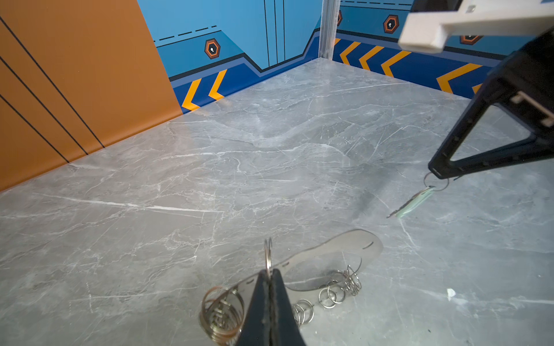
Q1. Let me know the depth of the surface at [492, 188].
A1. Approximately 11.7 in

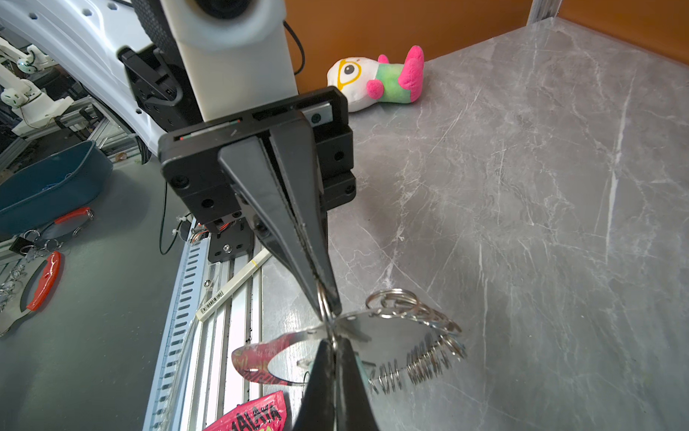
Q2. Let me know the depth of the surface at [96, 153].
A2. Approximately 21.5 in

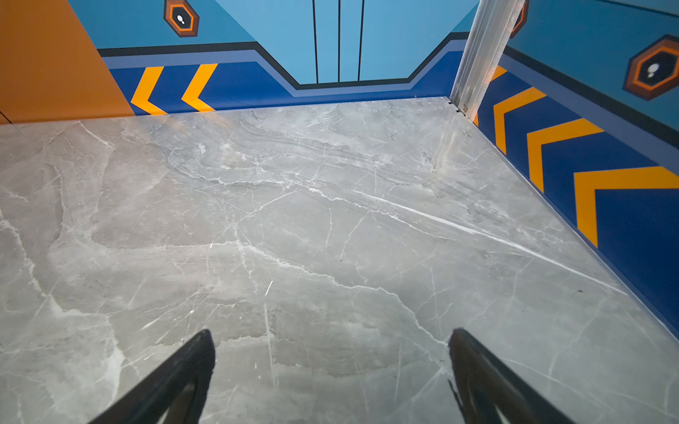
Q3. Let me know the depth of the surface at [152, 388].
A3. Approximately 2.6 in

